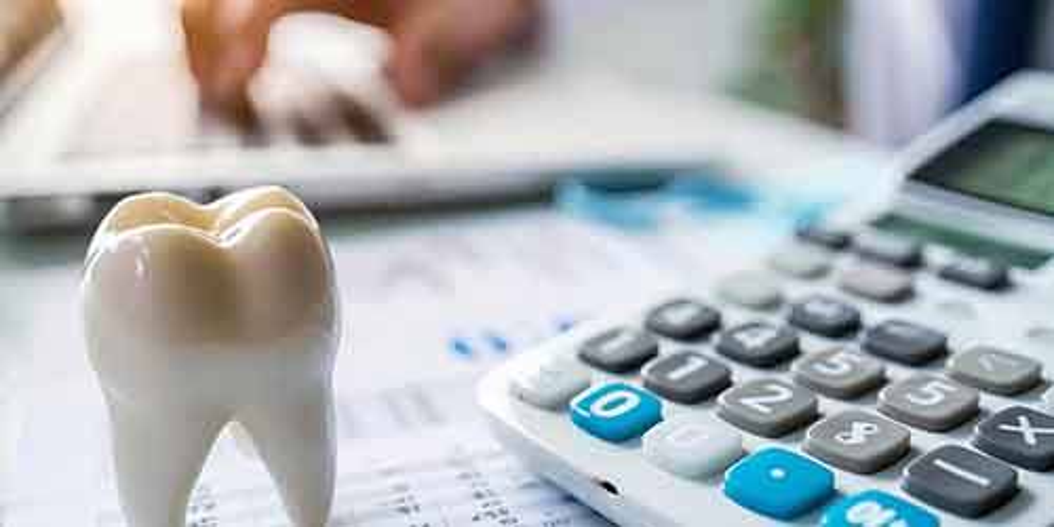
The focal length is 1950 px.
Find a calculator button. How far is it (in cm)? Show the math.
Position in the image: (778, 483)
Endpoints: (726, 481), (833, 485)
Apparent size = √((833 - 726)² + (485 - 481)²) = 107 px
True size ≈ 1.4 cm
Distance = focal length · true size / apparent size = 1950 · 1.4 / 107 = 25.5 cm
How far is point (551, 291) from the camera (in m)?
0.361
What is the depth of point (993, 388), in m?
0.277
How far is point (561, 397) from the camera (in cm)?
28.2
